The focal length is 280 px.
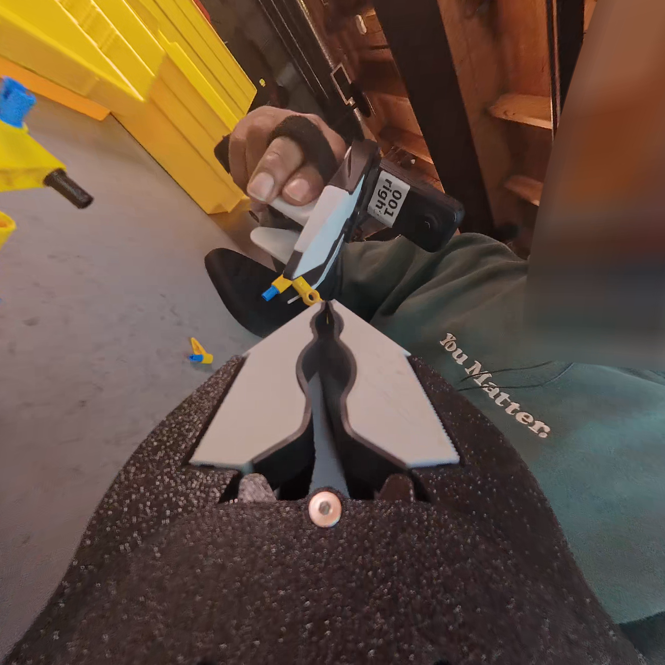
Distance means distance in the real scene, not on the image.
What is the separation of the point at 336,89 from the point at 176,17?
5.332m

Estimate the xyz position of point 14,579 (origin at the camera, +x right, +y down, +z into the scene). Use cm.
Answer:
(-9.8, 7.6, 8.6)

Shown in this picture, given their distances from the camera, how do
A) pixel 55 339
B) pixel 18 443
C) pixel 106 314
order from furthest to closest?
pixel 106 314
pixel 55 339
pixel 18 443

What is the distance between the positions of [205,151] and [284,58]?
5736mm

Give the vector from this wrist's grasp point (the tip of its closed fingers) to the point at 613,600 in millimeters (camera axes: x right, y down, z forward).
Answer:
(178, 184, 24)

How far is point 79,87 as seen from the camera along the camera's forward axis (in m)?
0.244

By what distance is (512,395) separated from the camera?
242mm

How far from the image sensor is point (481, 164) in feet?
12.849

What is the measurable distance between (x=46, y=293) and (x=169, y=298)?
78mm

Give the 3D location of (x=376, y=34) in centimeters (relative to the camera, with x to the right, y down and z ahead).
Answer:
(65.5, -444.8, 416.8)

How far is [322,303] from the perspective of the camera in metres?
0.126

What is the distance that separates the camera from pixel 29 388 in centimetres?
11.7

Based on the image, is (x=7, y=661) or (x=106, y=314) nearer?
(x=7, y=661)

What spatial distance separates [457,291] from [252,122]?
0.858 ft

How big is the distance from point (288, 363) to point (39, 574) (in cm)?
10.5

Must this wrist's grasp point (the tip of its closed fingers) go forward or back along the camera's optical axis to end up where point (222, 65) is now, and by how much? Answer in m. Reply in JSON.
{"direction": "forward", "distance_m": 0.399}

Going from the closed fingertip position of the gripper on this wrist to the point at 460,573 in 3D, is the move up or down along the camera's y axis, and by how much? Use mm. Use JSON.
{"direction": "down", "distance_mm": 53}

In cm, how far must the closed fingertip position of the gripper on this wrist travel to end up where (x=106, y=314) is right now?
13.7

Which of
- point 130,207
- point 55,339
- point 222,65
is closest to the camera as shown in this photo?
point 55,339

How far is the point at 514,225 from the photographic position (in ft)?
14.551

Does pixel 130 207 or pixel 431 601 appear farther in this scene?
pixel 130 207

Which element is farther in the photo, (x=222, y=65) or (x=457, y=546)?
(x=222, y=65)

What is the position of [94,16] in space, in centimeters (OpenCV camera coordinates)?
(-23.8, -31.6, 27.9)

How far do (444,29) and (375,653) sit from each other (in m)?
4.537

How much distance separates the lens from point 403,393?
0.270 ft

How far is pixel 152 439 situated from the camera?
0.068 metres

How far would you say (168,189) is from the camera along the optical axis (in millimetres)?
345
